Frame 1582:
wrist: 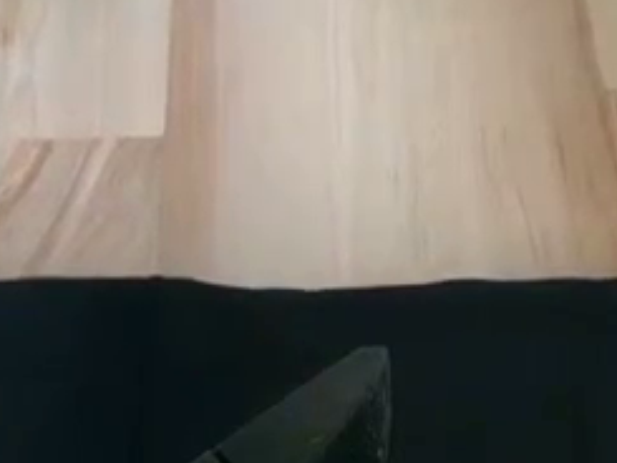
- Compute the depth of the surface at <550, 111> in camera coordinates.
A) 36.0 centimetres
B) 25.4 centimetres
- B) 25.4 centimetres
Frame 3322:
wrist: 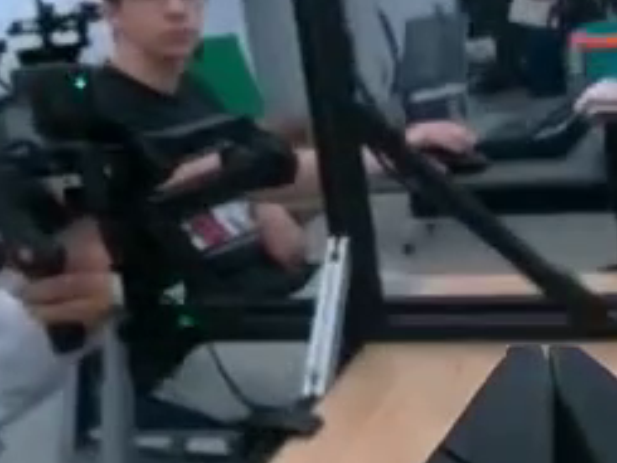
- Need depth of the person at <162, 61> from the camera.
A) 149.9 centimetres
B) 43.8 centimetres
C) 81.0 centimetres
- A) 149.9 centimetres
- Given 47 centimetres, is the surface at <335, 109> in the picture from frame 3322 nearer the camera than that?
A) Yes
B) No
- B) No
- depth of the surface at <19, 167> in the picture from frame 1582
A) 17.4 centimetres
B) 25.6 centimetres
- B) 25.6 centimetres
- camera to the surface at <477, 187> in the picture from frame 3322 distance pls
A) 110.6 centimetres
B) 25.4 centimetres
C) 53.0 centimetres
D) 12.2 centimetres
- A) 110.6 centimetres
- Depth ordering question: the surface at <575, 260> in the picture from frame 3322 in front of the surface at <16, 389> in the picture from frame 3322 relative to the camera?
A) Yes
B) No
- B) No
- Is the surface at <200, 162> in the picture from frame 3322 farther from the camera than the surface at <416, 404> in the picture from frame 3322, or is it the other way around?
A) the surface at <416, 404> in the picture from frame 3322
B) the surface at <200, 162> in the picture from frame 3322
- B) the surface at <200, 162> in the picture from frame 3322
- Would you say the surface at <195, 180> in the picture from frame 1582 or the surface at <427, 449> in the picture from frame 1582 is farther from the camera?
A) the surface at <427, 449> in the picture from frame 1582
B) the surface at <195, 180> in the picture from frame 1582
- B) the surface at <195, 180> in the picture from frame 1582
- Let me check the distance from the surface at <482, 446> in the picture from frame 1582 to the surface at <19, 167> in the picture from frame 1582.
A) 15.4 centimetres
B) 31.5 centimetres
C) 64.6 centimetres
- A) 15.4 centimetres
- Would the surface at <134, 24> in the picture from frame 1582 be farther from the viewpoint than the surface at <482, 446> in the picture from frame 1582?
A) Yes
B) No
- A) Yes
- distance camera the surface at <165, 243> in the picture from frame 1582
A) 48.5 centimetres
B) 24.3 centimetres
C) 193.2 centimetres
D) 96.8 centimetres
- B) 24.3 centimetres
